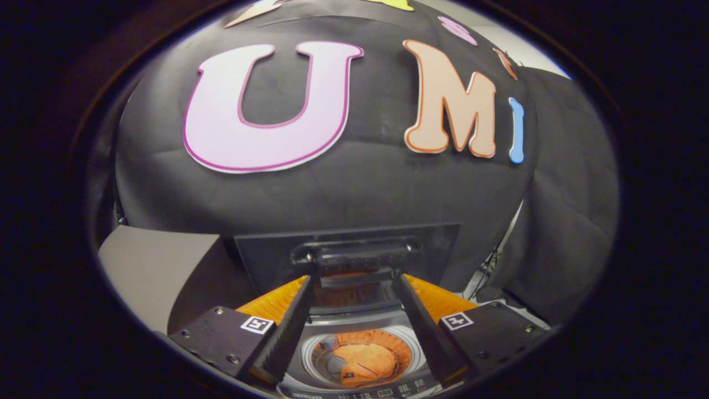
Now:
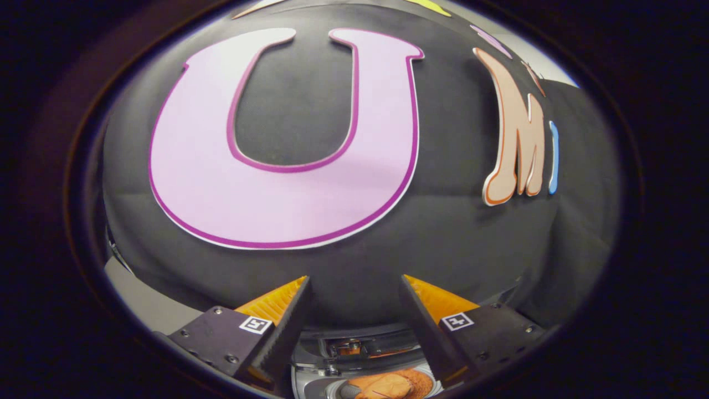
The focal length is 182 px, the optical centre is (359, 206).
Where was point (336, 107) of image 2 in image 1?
[297, 95]
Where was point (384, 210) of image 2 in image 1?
[323, 148]
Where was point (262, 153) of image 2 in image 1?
[256, 121]
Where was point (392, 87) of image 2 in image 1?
[332, 79]
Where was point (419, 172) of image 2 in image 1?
[349, 127]
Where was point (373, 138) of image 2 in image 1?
[318, 110]
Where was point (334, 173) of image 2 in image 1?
[295, 129]
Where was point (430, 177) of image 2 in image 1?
[358, 130]
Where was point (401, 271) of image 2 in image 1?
[344, 196]
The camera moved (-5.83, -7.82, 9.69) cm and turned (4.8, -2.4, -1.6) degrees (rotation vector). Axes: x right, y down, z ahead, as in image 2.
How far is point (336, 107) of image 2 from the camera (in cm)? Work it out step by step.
Match in image 1: (297, 95)
Lens distortion: too large to triangulate
Estimated depth ~ 12.9 cm
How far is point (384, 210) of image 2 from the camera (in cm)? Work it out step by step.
Match in image 1: (323, 148)
Lens distortion: too large to triangulate
Estimated depth ~ 15.8 cm
